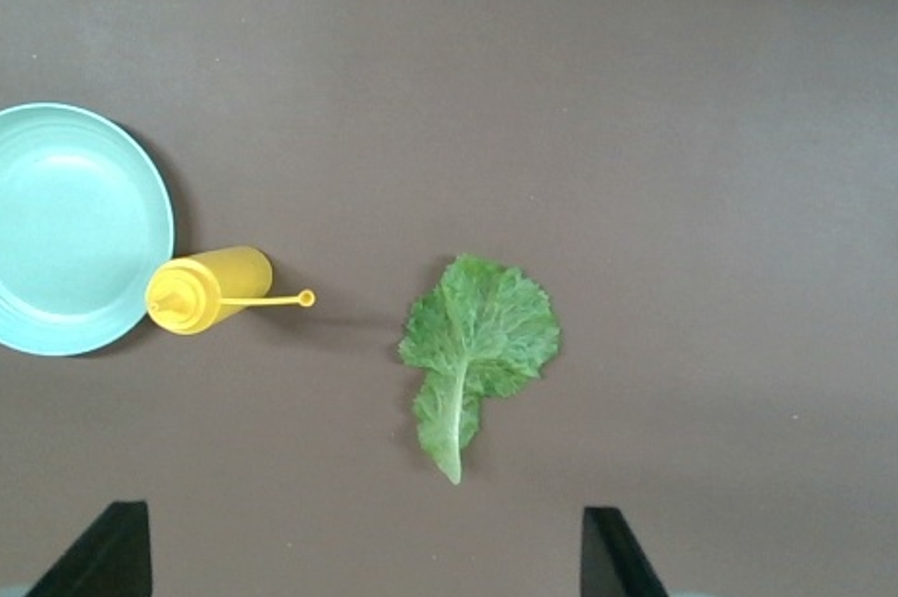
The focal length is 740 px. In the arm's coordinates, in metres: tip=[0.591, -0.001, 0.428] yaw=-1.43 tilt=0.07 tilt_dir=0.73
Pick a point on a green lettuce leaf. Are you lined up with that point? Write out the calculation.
Green lettuce leaf: at (482, 333)
Where the gripper would land: (425, 301)
Error right in the image ≈ 0.045 m
Error up in the image ≈ -0.025 m
Image right, in the arm's axes = (cos(yaw), sin(yaw)) = (cos(-1.43), sin(-1.43)) = (0.140, -0.990)
Image up, in the arm's axes = (-sin(yaw), cos(yaw)) = (0.990, 0.140)
Move = error right × image right + error up × image up = 0.045 × (0.140, -0.990) + (-0.025) × (0.990, 0.140) = (-0.018, -0.048) m
New position = tip + move = (0.591, -0.001) + (-0.018, -0.048) = (0.573, -0.049) m
Distance to move = √((-0.018)² + (-0.048)²) = 0.051 m
Lined up (within 0.02 m)? 0.051 ≥ 0.02, so no
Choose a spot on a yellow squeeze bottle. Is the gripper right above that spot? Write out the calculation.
Yellow squeeze bottle: at (198, 289)
Where the gripper would land: (425, 301)
Error right in the image ≈ -0.133 m
Error up in the image ≈ 0.026 m
Image right, in the arm's axes = (cos(yaw), sin(yaw)) = (cos(-1.43), sin(-1.43)) = (0.140, -0.990)
Image up, in the arm's axes = (-sin(yaw), cos(yaw)) = (0.990, 0.140)
Move = error right × image right + error up × image up = -0.133 × (0.140, -0.990) + 0.026 × (0.990, 0.140) = (0.007, 0.135) m
New position = tip + move = (0.591, -0.001) + (0.007, 0.135) = (0.598, 0.134) m
Distance to move = √(0.007² + 0.135²) = 0.135 m
Lined up (within 0.02 m)? 0.135 ≥ 0.02, so no
